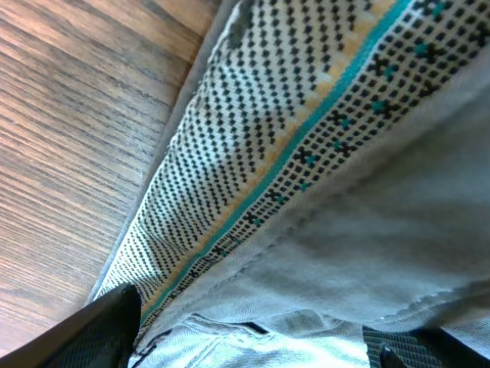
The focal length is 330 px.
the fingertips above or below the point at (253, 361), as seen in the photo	above
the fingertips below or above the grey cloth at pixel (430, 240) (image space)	below
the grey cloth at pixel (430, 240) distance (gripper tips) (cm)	5.1
